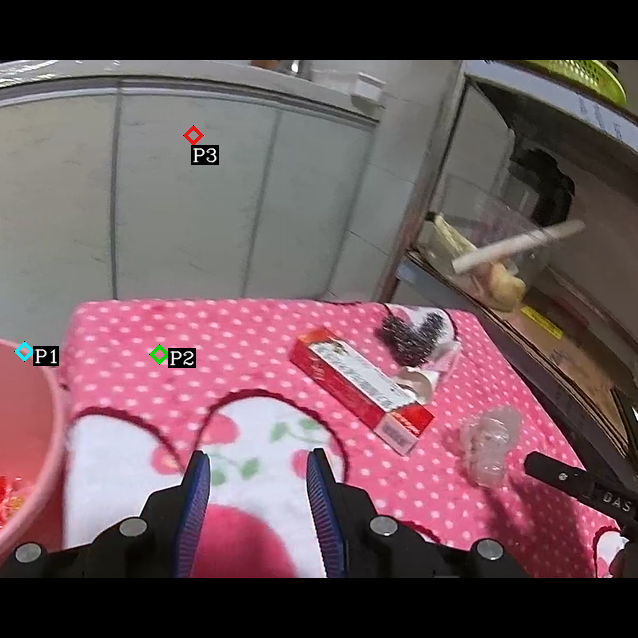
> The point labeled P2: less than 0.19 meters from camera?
no
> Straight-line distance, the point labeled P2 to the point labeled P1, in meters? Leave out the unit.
0.122
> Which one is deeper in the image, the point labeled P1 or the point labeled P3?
point labeled P3
